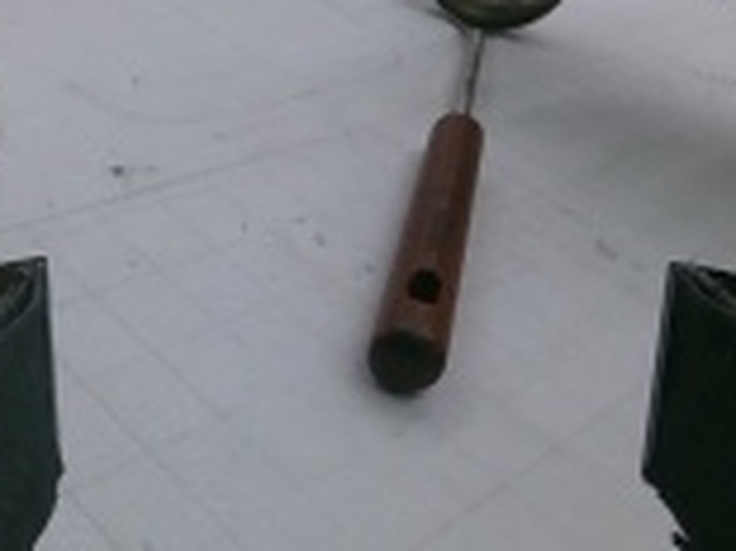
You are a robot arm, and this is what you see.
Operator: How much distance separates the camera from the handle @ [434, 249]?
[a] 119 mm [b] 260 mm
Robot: [b] 260 mm
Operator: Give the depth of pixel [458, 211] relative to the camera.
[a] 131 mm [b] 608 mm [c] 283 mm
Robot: [c] 283 mm
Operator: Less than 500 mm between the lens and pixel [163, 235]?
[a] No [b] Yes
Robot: [b] Yes
